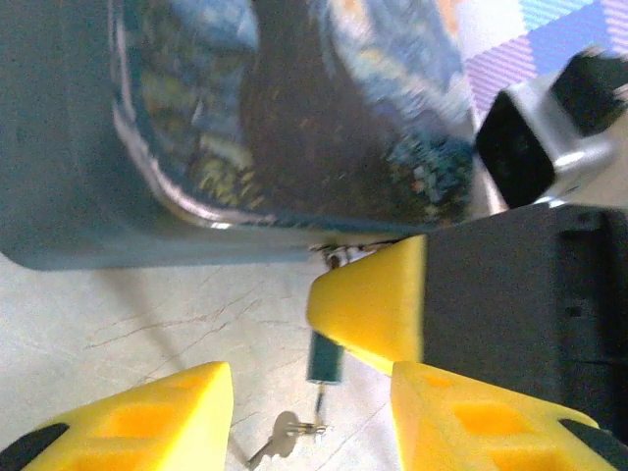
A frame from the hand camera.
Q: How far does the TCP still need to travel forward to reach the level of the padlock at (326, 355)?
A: Looks like 0.8 in.
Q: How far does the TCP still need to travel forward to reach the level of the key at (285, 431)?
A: Looks like 1.4 in.
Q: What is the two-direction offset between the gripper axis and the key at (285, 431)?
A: Go 0.4 in left and 2.5 in down.
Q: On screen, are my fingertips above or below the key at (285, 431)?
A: The fingertips appear above the key at (285, 431) in the frame.
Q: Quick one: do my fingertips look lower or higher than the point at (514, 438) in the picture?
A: The fingertips are higher in the picture.
